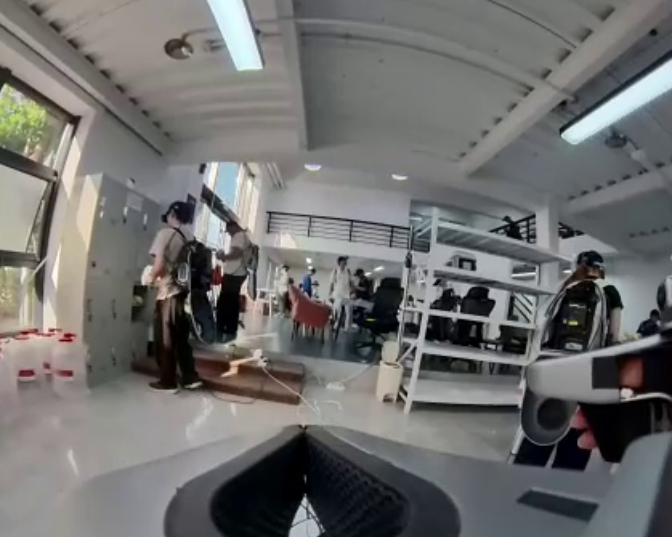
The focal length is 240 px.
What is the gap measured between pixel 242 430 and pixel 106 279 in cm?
170.4

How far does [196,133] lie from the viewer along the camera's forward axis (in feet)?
8.645

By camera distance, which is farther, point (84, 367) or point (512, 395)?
point (512, 395)

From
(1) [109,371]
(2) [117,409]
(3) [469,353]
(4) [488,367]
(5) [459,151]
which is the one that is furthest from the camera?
(4) [488,367]

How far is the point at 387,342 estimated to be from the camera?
2.563 meters

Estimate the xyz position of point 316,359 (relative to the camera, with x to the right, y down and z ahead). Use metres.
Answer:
(-0.205, 1.034, 2.595)

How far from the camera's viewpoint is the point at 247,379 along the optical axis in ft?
6.643

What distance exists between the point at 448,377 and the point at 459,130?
2.747 m

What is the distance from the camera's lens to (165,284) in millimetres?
1737

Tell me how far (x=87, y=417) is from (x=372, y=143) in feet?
12.259

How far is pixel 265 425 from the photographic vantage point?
1.452 m

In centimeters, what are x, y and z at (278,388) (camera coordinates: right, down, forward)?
(-51.0, 108.7, 196.1)

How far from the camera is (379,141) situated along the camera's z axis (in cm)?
279.3

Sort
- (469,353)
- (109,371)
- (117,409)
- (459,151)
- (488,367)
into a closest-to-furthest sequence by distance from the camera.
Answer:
(117,409) → (109,371) → (469,353) → (459,151) → (488,367)

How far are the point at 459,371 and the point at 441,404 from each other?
0.750 metres

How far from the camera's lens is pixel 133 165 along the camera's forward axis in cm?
218.7

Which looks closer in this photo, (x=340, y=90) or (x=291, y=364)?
(x=340, y=90)

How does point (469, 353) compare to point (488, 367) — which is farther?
point (488, 367)

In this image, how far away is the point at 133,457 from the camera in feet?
2.508

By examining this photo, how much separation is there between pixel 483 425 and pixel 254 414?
6.985ft

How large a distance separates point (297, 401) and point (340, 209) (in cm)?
420.9

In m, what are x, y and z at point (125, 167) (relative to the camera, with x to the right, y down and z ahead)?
(-2.252, -1.239, 2.060)

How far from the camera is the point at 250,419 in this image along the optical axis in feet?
4.919
